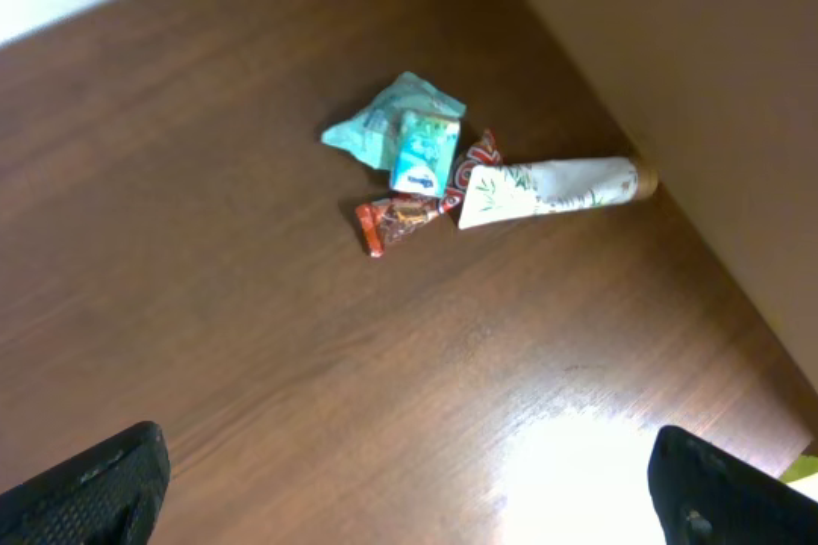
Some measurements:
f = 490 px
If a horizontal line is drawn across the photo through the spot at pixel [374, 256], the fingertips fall below it.
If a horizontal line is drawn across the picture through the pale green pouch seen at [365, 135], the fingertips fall below it.
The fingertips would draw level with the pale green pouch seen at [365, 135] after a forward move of 411 mm.
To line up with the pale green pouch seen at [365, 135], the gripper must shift left.
